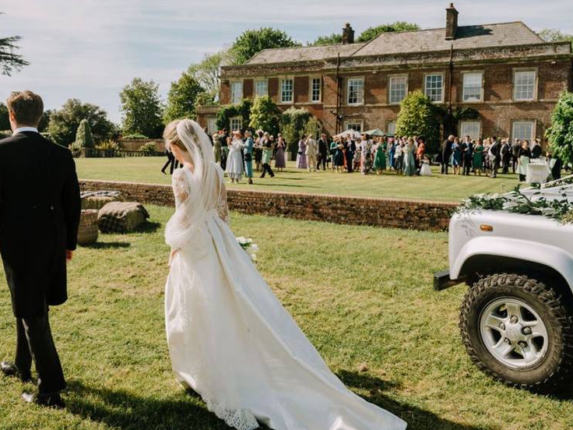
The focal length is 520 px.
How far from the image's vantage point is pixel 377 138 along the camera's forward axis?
3468 cm

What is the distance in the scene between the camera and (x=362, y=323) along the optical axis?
5.57 m

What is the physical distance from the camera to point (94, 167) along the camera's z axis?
2564 centimetres

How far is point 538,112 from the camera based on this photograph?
113 ft

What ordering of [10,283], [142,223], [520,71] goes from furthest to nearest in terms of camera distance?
[520,71] → [142,223] → [10,283]

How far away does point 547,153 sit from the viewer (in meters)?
23.2

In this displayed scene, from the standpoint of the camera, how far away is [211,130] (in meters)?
48.3

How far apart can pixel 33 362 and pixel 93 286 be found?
2.32m

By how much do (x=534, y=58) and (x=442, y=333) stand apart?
34079 millimetres

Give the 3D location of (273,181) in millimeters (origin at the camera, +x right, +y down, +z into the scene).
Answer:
(-480, -1262, 19482)

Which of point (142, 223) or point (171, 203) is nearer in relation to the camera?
point (142, 223)

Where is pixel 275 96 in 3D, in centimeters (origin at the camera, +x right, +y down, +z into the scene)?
(-96, -1007, 4437)

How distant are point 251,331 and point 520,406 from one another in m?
2.05

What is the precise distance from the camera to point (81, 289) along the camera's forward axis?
21.8ft

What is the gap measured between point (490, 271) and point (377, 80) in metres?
36.6

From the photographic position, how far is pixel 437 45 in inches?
1521

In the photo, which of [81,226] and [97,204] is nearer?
[81,226]

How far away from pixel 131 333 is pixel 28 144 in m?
2.38

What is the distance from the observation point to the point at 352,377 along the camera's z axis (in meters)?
4.35

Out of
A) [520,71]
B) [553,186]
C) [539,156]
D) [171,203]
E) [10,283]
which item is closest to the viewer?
[10,283]

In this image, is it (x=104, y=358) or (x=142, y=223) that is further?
(x=142, y=223)

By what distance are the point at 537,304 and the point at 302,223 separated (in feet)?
24.1

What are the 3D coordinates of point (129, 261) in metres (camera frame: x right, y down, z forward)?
(-2.43, 0.72, 8.09)
